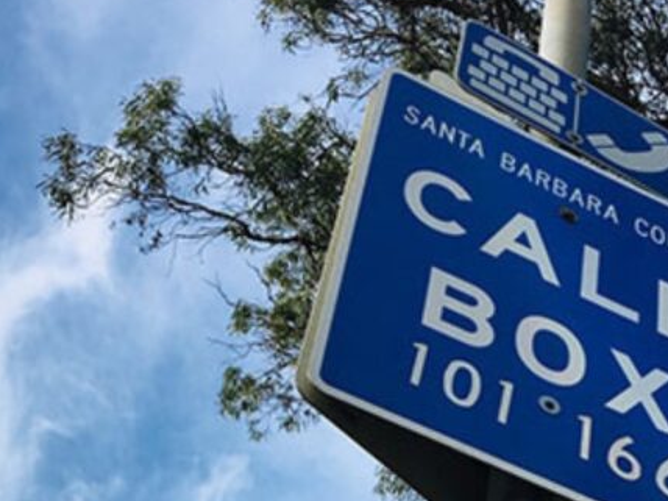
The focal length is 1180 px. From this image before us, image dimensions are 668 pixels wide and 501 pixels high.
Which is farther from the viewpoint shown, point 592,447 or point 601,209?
point 601,209

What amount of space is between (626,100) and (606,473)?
18.7ft

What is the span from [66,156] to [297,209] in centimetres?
173

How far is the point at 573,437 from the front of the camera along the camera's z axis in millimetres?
1621

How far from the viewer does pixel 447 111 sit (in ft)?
6.35

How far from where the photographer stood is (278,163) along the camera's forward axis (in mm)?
7655

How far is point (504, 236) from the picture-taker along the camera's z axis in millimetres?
1814

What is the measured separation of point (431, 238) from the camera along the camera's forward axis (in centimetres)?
175

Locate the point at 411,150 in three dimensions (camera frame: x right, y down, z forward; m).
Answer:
(0.12, -0.16, 1.85)

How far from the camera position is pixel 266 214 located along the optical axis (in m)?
7.94

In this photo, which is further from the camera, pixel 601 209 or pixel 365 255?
pixel 601 209

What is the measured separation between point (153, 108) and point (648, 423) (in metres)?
6.43

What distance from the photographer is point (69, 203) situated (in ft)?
26.5

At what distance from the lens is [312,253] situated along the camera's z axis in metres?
7.98

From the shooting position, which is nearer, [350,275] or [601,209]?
[350,275]

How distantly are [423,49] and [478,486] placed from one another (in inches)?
257

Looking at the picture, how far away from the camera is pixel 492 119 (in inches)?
77.5

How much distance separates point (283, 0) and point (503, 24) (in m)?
1.51

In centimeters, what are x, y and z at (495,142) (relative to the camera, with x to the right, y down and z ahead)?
(26, -18, 194)

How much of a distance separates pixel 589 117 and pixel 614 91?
5.11 meters

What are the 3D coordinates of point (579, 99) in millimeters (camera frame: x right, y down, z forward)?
(446, -275, 2166)
